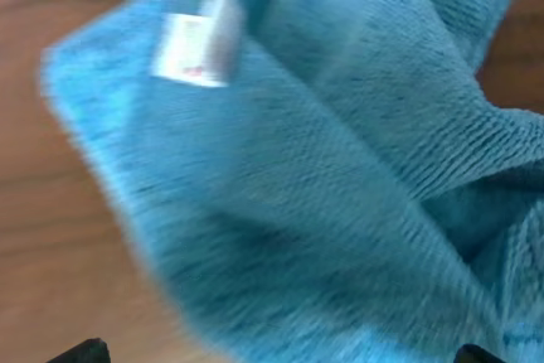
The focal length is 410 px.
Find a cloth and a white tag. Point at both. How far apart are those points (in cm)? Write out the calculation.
Cloth: pixel (375, 221), depth ≈ 11.8 cm
White tag: pixel (194, 62), depth ≈ 12.6 cm
Offset in the image plane ≈ 7.3 cm
Depth offset = 12.6 - 11.8 = 0.8 cm
Distance = √(offset in the image plane² + depth offset²) = √(7.3² + 0.8²) = 7.3 cm
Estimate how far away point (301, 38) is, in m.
0.14
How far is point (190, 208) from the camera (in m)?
0.13
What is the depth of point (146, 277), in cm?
16.3
